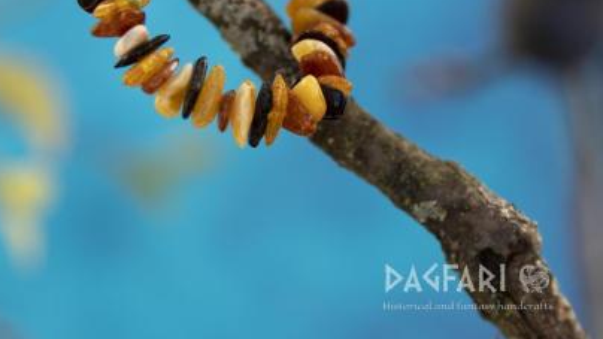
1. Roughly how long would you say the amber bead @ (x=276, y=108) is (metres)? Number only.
0.011
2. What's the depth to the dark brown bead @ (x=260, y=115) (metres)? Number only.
0.252
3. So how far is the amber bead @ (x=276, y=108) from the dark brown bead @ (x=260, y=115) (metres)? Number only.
0.003
